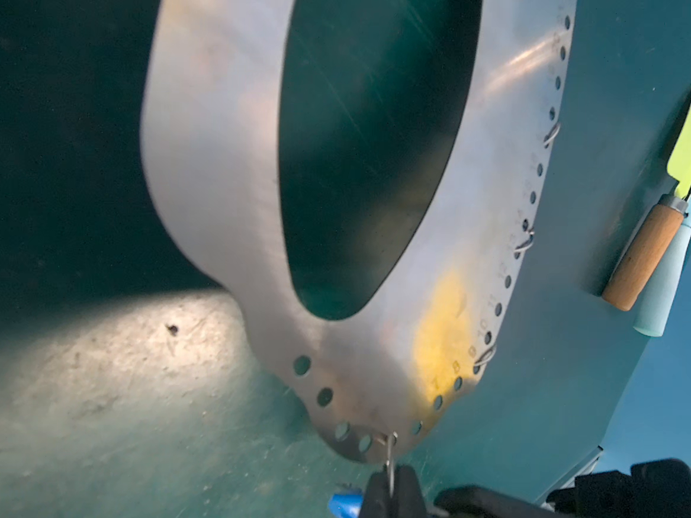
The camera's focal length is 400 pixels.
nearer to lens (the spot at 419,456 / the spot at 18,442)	spot at 18,442
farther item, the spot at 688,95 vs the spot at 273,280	spot at 688,95
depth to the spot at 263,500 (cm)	15.0
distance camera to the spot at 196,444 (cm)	12.3
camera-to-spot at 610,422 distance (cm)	56.9
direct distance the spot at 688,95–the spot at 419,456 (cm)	28.8
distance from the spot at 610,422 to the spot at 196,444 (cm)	66.2
